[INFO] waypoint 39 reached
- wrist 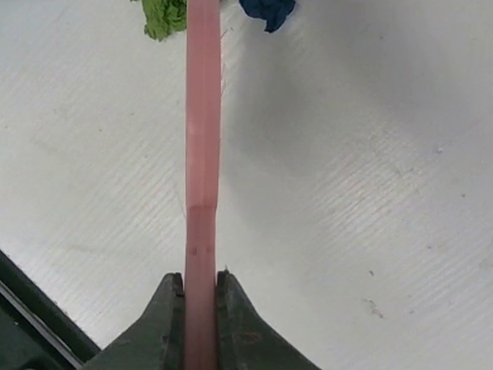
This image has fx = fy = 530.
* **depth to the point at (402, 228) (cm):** 32.6
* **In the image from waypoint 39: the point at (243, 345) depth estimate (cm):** 8.9
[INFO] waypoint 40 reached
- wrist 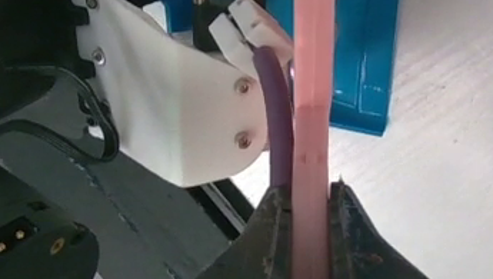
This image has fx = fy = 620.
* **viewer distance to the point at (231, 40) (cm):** 19.1
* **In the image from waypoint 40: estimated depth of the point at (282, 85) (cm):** 19.2
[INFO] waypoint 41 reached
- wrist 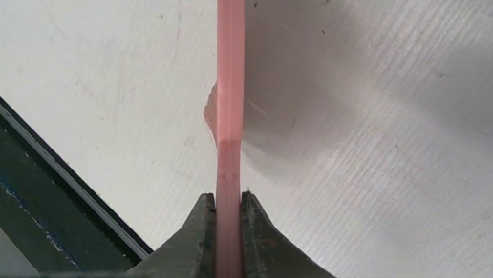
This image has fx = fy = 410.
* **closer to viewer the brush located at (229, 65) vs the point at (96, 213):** brush located at (229, 65)
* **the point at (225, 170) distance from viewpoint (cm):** 13.0
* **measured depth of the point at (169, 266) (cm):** 7.9
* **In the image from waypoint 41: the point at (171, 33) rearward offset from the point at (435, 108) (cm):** 7.0
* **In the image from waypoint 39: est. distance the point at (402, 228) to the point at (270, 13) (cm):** 14.8
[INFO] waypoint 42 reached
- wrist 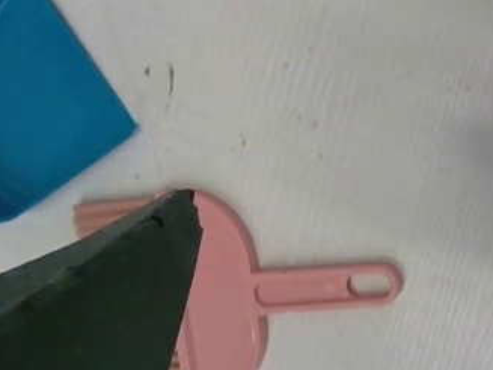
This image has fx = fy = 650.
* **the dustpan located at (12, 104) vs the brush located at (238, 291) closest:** brush
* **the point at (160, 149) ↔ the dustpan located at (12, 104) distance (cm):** 10.7
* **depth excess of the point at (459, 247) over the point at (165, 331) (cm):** 17.2
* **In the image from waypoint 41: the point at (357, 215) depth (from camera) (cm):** 23.9
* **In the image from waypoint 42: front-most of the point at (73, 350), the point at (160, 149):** point at (73, 350)
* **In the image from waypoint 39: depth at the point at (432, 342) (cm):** 33.9
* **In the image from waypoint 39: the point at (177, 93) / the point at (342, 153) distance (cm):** 10.6
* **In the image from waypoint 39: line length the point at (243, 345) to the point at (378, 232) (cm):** 25.2
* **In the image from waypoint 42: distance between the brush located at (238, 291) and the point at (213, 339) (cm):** 3.2
